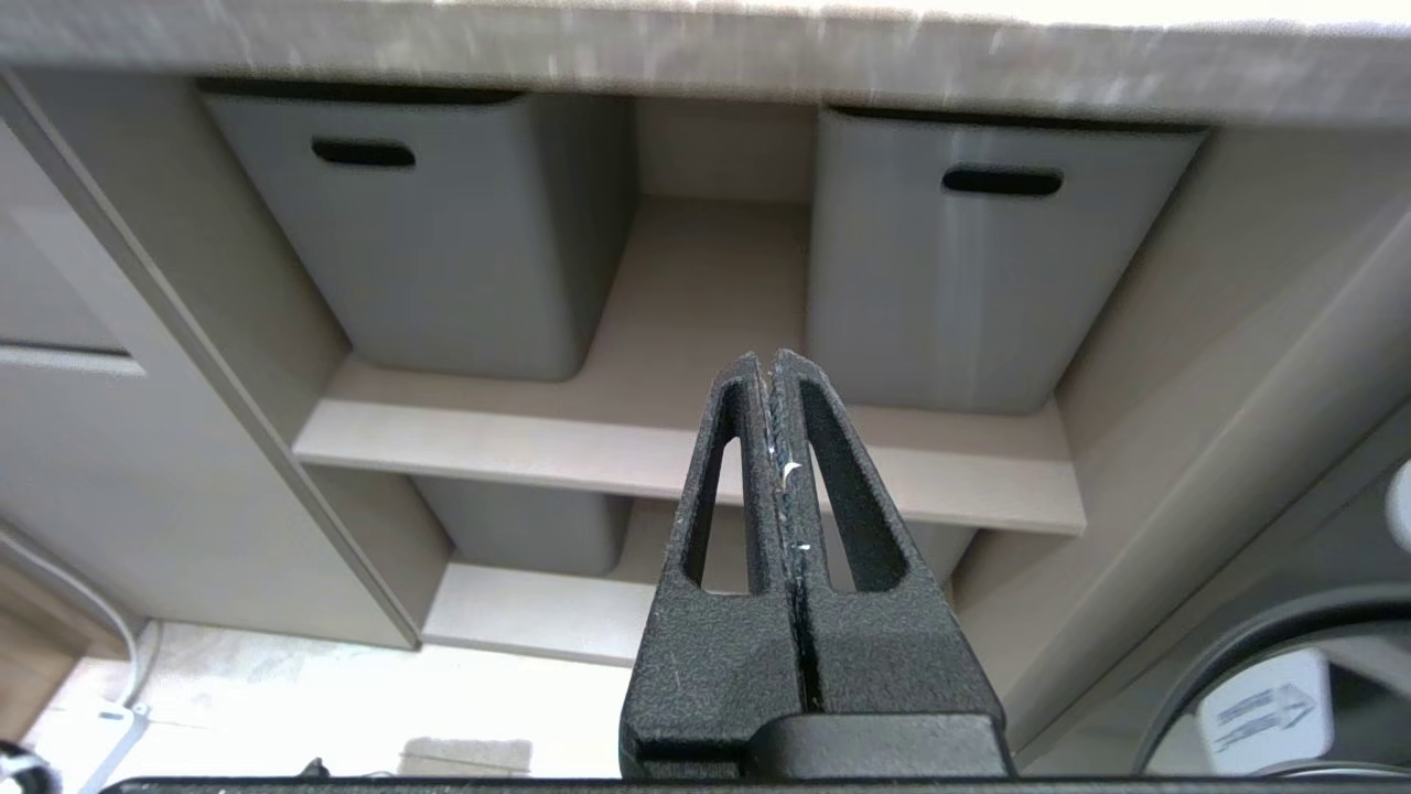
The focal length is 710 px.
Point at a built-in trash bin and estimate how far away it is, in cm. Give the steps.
Pixel: (987, 213)
Opposite edges: (810, 254), (1123, 272)
Apparent size = √((1123 − 810)² + (272 − 254)²) = 314 px
True size ≈ 23.0 cm
Distance from the camera = focal length × true size / apparent size = 710 × 23.0 / 314 = 52.0 cm
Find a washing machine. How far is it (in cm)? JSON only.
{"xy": [1261, 685], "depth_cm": 36.1}
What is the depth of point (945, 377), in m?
0.629
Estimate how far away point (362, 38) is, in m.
0.306
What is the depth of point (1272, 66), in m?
0.266
